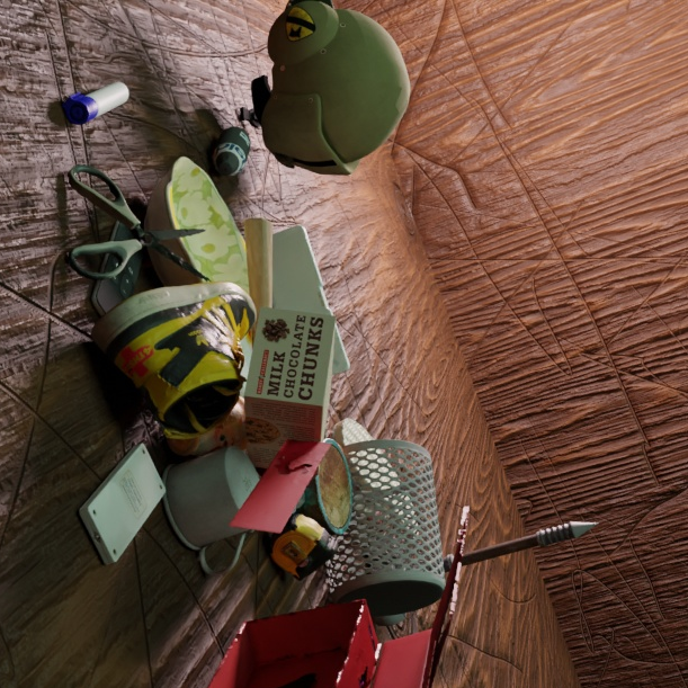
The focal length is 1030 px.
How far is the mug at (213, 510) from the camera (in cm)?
96.4
